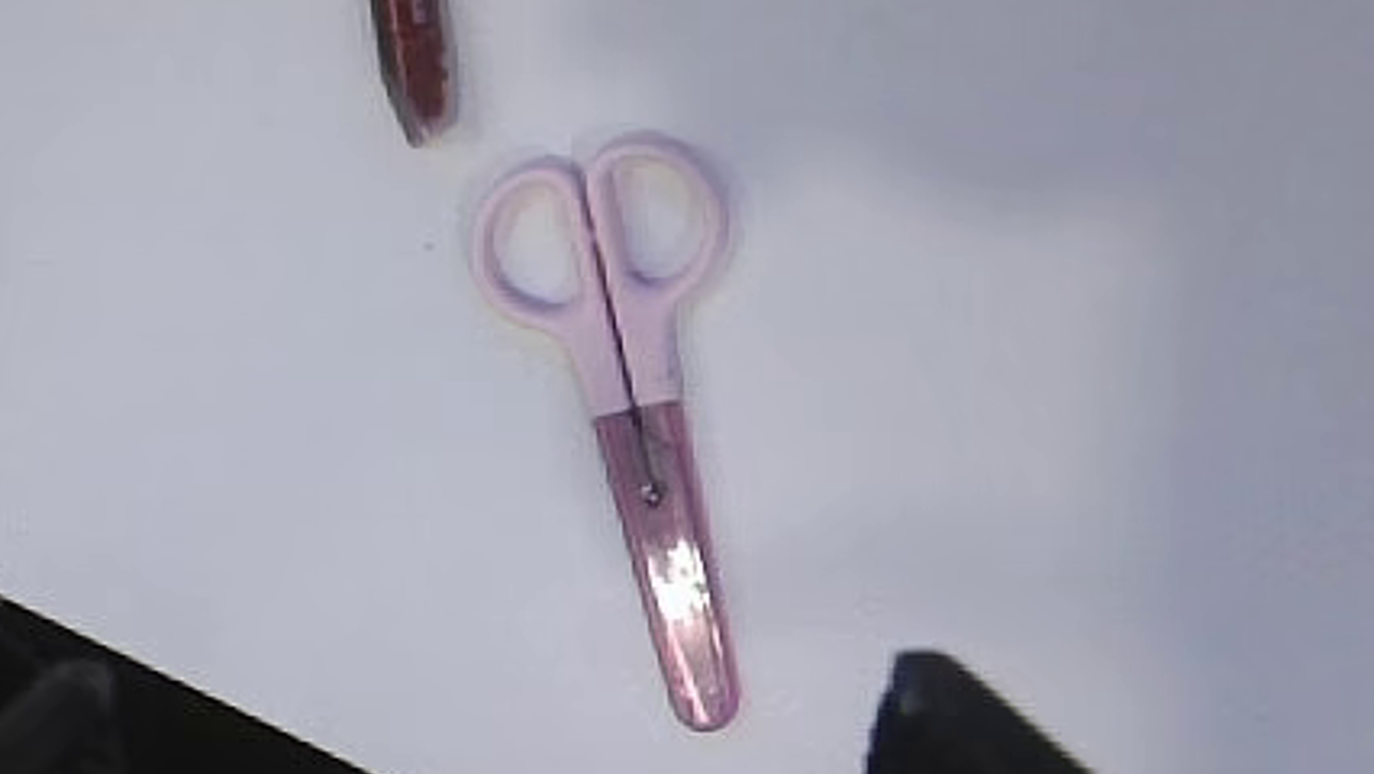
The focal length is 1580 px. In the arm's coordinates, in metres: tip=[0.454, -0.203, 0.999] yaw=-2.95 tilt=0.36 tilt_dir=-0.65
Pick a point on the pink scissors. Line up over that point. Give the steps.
Pink scissors: pixel (617, 317)
Spot straight below the gripper: (712, 331)
Error right in the image ≈ -0.019 m
Error up in the image ≈ 0.003 m
Image right, in the arm's axes = (cos(yaw), sin(yaw)) = (cos(-2.95), sin(-2.95)) = (-0.982, -0.190)
Image up, in the arm's axes = (-sin(yaw), cos(yaw)) = (0.190, -0.982)
Move = error right × image right + error up × image up = -0.019 × (-0.982, -0.190) + 0.003 × (0.190, -0.982) = (0.019, 0.001) m
New position = tip + move = (0.454, -0.203) + (0.019, 0.001) = (0.473, -0.202) m
Distance to move = √(0.019² + 0.001²) = 0.019 m
Lined up before the move (within 0.02 m)? 0.019 < 0.02, so yes
